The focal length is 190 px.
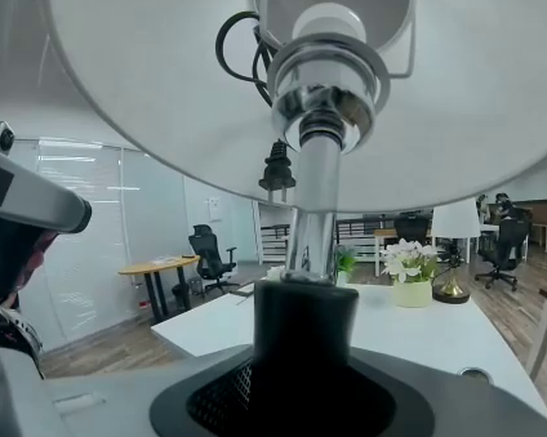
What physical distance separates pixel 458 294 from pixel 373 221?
4003 millimetres

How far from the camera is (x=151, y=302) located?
190.8 cm

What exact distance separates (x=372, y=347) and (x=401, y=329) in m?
0.11

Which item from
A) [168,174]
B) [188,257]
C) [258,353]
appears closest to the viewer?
[258,353]

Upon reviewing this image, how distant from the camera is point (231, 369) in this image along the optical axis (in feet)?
0.23

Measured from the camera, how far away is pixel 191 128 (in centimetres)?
13.1

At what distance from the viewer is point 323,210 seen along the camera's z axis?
0.251ft

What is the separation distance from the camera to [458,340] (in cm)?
25.0

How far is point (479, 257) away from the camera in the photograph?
2.76 meters

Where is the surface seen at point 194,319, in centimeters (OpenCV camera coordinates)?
(-25.2, 30.0, 53.7)

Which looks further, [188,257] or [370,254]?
[370,254]

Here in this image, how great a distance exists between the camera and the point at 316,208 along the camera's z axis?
0.08m

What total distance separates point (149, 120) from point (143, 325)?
2678 mm

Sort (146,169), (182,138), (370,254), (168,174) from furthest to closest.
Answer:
(370,254), (168,174), (146,169), (182,138)

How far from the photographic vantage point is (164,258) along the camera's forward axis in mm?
2222

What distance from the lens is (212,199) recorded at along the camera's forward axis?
3750 millimetres

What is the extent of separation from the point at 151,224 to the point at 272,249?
287.5 cm

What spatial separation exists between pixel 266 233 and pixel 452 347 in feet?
15.39

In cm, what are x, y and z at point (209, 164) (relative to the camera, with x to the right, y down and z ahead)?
(-4.7, -4.0, 14.2)

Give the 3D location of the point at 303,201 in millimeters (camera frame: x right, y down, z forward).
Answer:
(12, -7, 79)

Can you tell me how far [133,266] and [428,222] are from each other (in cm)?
384.1

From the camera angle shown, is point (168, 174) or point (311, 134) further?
point (168, 174)
